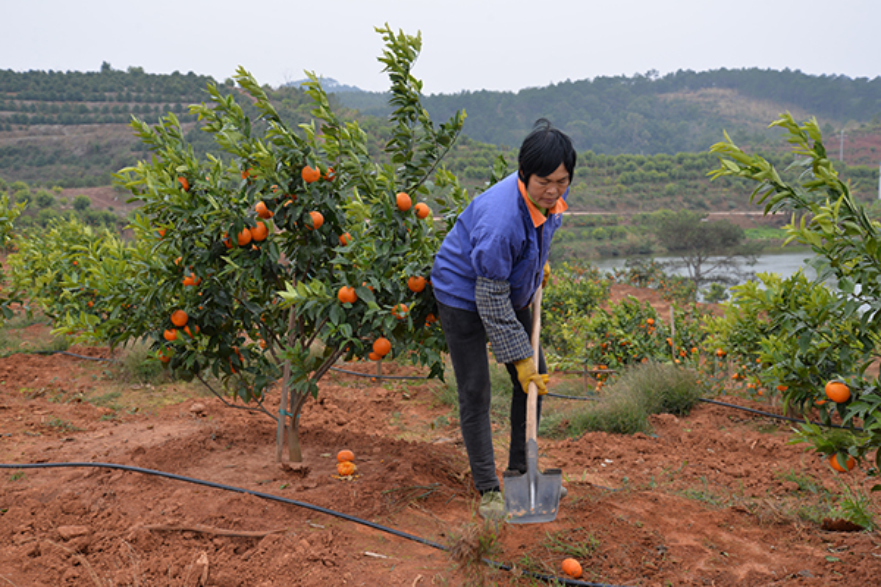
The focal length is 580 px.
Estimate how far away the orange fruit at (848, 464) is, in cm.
202.5
